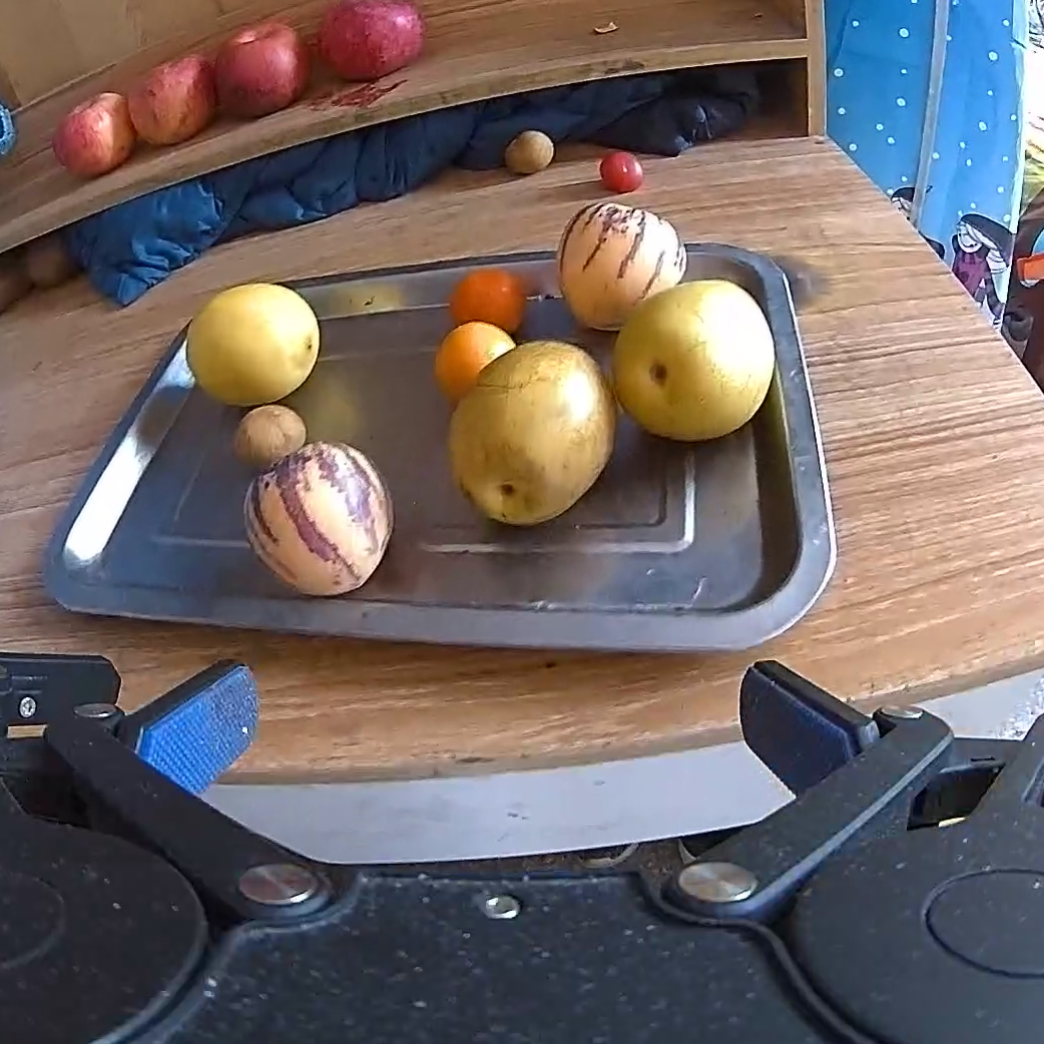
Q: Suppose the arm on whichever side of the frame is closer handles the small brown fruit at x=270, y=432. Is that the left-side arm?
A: yes
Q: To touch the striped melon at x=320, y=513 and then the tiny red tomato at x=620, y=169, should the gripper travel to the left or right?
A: right
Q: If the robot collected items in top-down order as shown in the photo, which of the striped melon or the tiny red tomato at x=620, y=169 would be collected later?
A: the striped melon
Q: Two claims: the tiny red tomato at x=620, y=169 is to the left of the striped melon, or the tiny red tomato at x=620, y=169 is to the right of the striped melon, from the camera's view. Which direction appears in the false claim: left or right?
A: left
